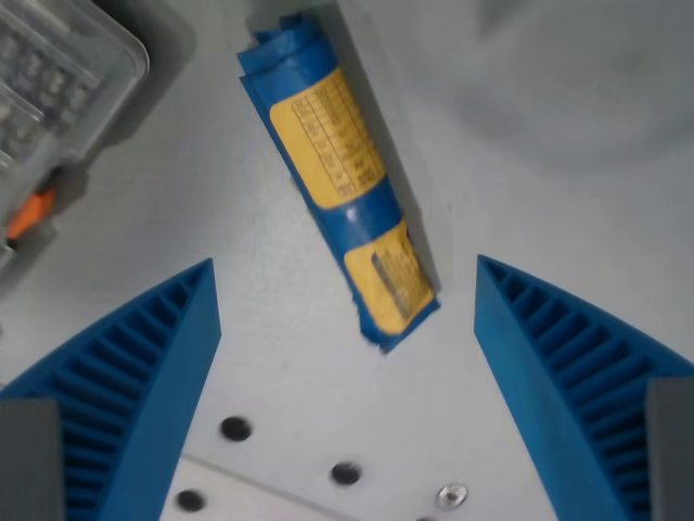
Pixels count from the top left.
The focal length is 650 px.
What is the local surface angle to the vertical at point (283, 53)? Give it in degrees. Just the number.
71

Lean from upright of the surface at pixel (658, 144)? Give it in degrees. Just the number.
90

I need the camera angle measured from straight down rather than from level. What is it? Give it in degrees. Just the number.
25

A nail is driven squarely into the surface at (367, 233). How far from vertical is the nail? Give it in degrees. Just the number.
3

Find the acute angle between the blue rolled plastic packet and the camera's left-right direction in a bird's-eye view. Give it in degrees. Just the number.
67

